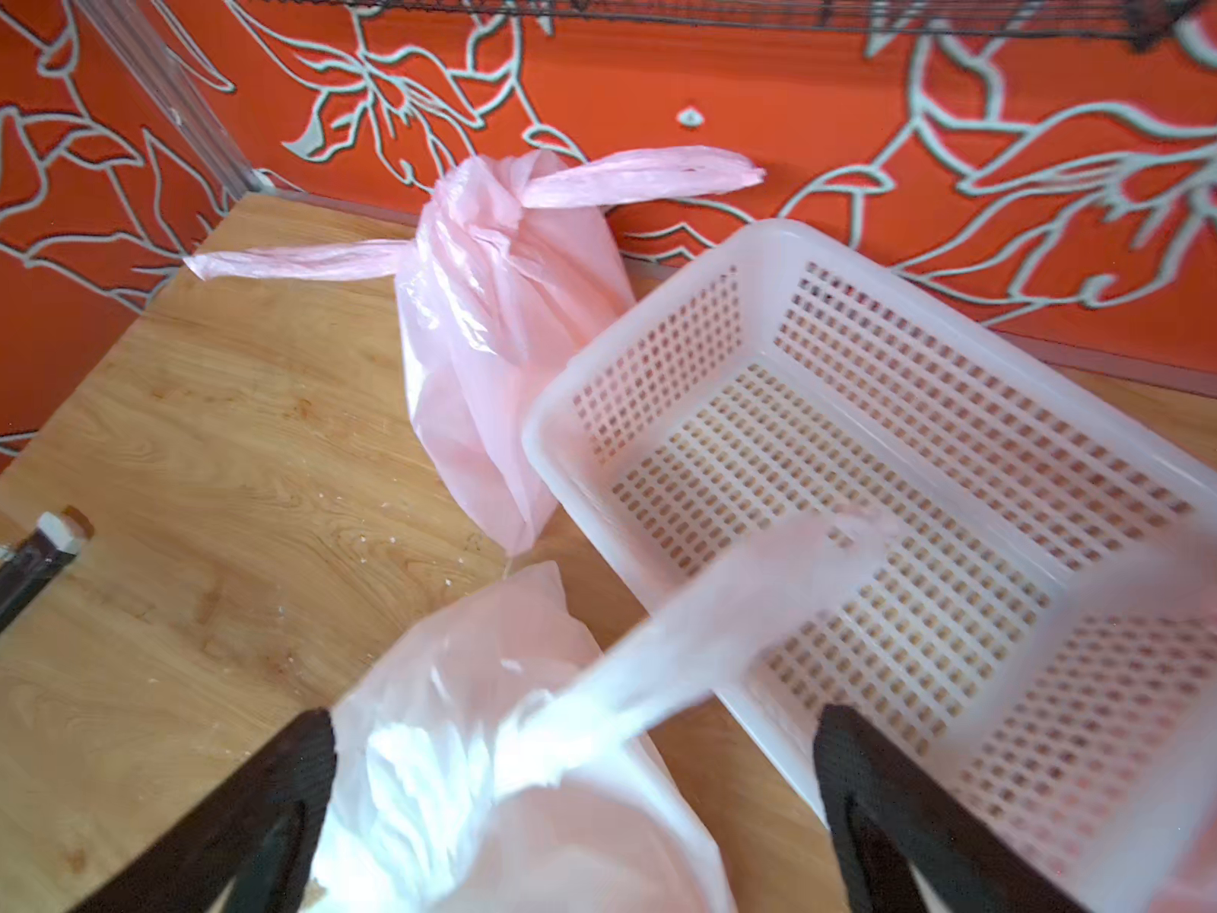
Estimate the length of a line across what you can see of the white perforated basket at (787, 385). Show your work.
Physical size ≈ 27.0 cm
Opposite edges: (775, 764), (1030, 358)
Size in the image = sqrt((1030 - 775)^2 + (764 - 358)^2) = 479 px
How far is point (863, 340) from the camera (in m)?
0.380
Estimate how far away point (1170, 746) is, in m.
0.218
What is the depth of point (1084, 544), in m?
0.324
